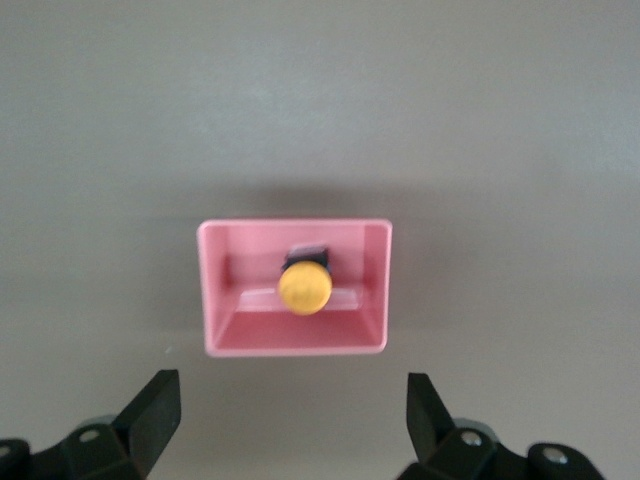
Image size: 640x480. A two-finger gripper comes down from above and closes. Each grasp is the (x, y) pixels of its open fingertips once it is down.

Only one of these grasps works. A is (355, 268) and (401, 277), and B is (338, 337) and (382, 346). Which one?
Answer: A

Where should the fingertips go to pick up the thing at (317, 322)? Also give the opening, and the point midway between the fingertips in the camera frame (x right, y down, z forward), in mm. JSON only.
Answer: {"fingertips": [[322, 358], [325, 304]], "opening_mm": 52, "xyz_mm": [1, 81, 347]}

